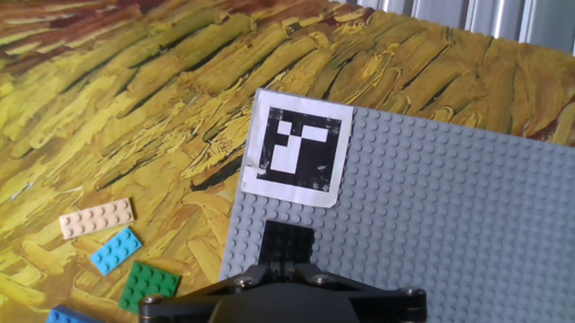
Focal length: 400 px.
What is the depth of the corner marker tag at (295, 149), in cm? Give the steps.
Physical size: about 7.1 cm
Edges: (285, 200), (306, 97)
Size in pixels = sqrt((306 - 285)^2 + (200 - 97)^2) = 105 px
Distance from the camera = focal length * physical size / size in pixels = 400 * 7.1 / 105 = 27.0 cm
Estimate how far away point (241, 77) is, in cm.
27.9
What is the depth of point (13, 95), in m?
0.278
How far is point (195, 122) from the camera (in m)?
0.278
